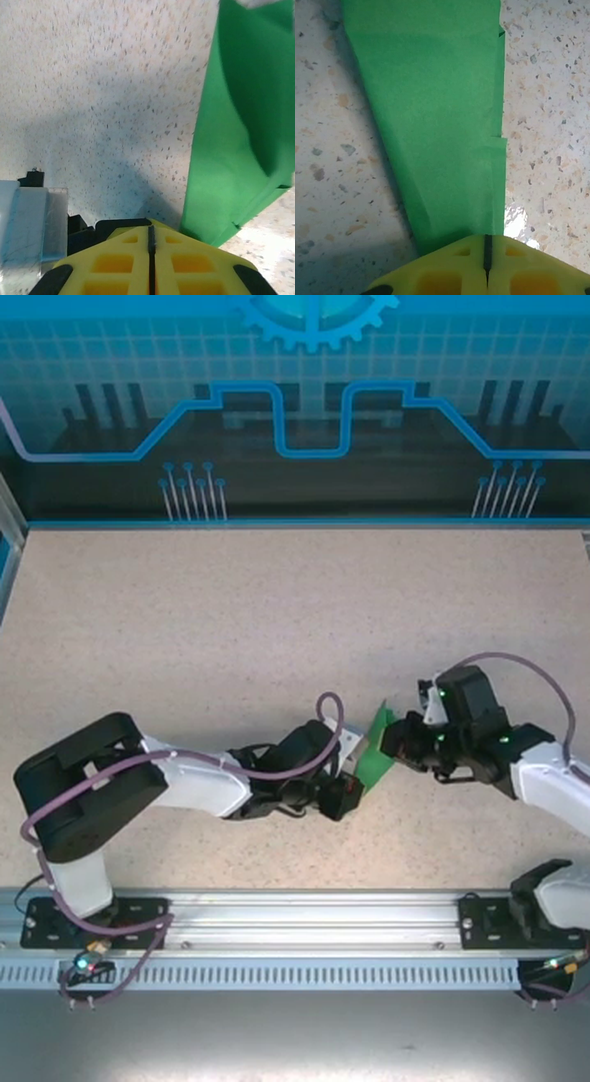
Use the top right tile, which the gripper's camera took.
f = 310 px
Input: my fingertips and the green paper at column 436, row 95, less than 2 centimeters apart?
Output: no
